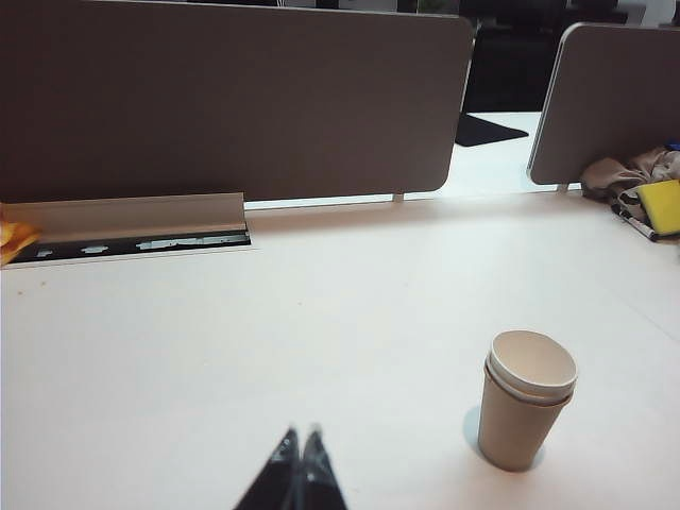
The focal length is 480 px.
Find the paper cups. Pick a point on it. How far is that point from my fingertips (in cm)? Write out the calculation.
Where the fingertips would meet: pixel (301, 449), depth ≈ 9.5 cm
Paper cups: pixel (524, 402), depth ≈ 40.4 cm
Forward = object depth − fingertip depth = 40.4 − 9.5 = 30.9 cm
Right of the fingertips ≈ 15.5 cm
Down from the fingertips ≈ 8.4 cm
Straight-line distance = √(forward² + right² + down²) = √(30.9² + 15.5² + 8.4²) = 35.6 cm
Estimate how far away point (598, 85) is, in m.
0.977
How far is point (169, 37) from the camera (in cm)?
72.2
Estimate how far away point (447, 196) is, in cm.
105.0
